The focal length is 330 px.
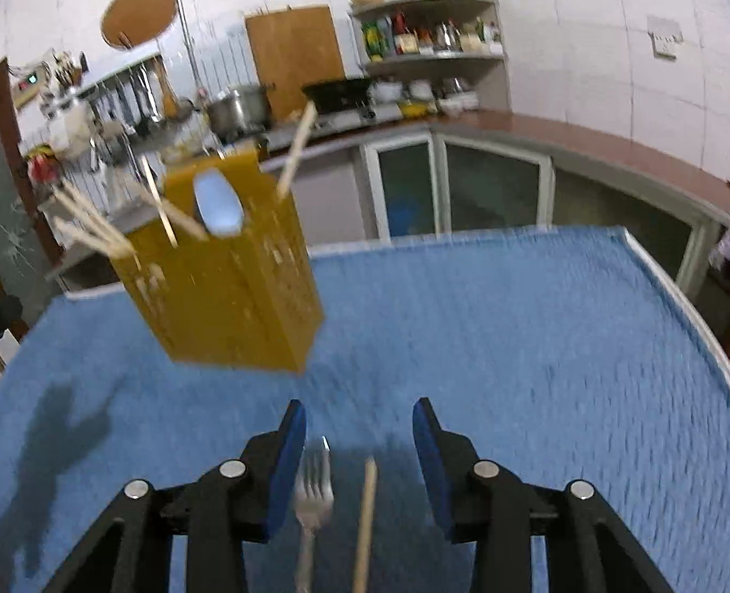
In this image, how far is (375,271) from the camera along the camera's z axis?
356 mm

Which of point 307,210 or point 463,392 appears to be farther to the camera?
point 307,210

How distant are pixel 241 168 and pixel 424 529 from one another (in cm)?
27.8

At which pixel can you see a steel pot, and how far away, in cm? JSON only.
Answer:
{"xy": [241, 106], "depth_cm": 98.8}

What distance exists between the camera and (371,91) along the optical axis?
4.089ft

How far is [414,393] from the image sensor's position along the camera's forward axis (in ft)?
0.738

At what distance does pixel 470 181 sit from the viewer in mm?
1174

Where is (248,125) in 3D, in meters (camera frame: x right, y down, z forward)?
(-0.414, -0.628, 1.038)

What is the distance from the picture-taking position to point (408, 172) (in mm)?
1246

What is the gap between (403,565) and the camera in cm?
13.2

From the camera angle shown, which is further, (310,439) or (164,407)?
(164,407)

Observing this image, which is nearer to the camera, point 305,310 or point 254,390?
point 254,390

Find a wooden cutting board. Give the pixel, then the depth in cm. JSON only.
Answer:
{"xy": [294, 55], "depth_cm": 126.1}

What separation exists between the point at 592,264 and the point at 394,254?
23.3 centimetres

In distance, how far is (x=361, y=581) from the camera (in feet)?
0.410

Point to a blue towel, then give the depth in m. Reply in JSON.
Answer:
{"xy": [518, 343], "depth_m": 0.246}

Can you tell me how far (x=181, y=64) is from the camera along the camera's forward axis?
104.2cm

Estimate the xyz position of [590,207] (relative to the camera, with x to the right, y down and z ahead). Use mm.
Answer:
(644, -266, 769)

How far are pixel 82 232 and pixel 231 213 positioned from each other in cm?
13.4

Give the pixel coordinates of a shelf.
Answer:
(423,61)

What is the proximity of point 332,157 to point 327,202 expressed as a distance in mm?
173

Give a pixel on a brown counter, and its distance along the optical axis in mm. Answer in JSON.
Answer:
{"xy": [598, 144], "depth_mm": 776}
